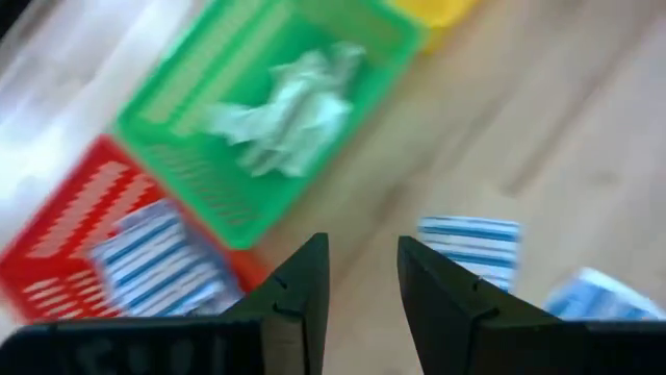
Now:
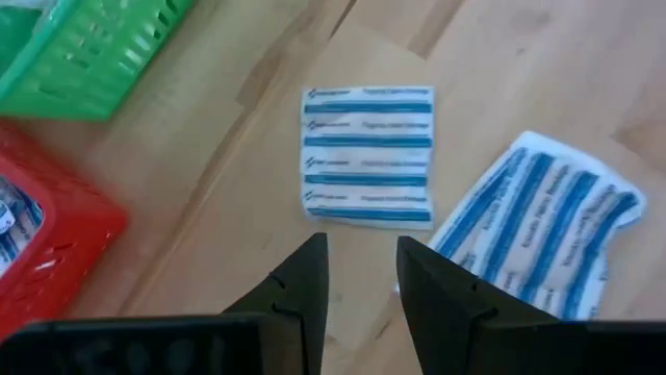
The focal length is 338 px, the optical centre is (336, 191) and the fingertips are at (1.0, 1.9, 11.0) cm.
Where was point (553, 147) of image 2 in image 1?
[606, 281]
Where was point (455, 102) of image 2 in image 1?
[537, 237]
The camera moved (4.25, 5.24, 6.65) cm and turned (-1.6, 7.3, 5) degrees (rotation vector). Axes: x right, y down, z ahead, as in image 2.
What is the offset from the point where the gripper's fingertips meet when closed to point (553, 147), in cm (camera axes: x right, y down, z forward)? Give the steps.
In image 1: (606, 281)
Lens distortion: small
With the camera's turn undone = (606, 281) rotated by (1.6, -7.3, -5) degrees = (546, 244)
Parallax in y = 244 - 147 = 97 px
Pixels from centre = 244 - 191 = 53 px
Depth = (focal length * move down - pixels from centre * move ahead) / parallax = (338 * 5.24 - 53 * 6.65) / 97 = (1771.12 - 352.45) / 97 = 1418.67 / 97 = 14.6 cm
Right of the camera = (x - centre x) * depth / focal length = (553 - 336) * 14.6 / 338 = 9.4 cm
Down from the camera = (y - centre y) * depth / focal length = (147 - 191) * 14.6 / 338 = -1.9 cm
From the fingertips = (right, down, depth) - fingertips = (9.4, -1.9, 14.6) - (1.0, 1.9, 11.0) = (8.4, -3.8, 3.6) cm
Between the fingers? no
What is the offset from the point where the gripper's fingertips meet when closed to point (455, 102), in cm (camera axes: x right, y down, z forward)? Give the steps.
In image 1: (537, 237)
Lens distortion: small
With the camera's turn undone = (537, 237) rotated by (1.6, -7.3, -5) degrees = (485, 210)
Parallax in y = 210 - 102 = 108 px
Pixels from centre = 210 - 191 = 19 px
Depth = (focal length * move down - pixels from centre * move ahead) / parallax = (338 * 5.24 - 19 * 6.65) / 108 = (1771.12 - 126.35) / 108 = 1644.77 / 108 = 15.2 cm
Right of the camera = (x - centre x) * depth / focal length = (455 - 336) * 15.2 / 338 = 5.4 cm
Down from the camera = (y - centre y) * depth / focal length = (102 - 191) * 15.2 / 338 = -4.0 cm
From the fingertips = (right, down, depth) - fingertips = (5.4, -4.0, 15.2) - (1.0, 1.9, 11.0) = (4.4, -5.9, 4.2) cm
Between the fingers? no
